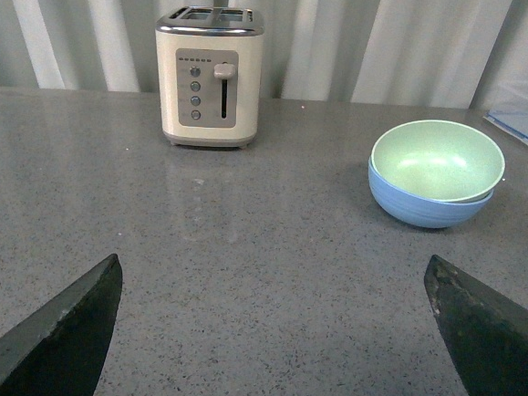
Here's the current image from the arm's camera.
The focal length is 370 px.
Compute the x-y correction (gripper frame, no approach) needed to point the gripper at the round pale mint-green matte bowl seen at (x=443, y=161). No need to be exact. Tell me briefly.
Go 0.25m right and 0.12m down.
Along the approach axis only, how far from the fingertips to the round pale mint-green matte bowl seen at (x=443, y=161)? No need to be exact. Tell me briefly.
0.33m or so.
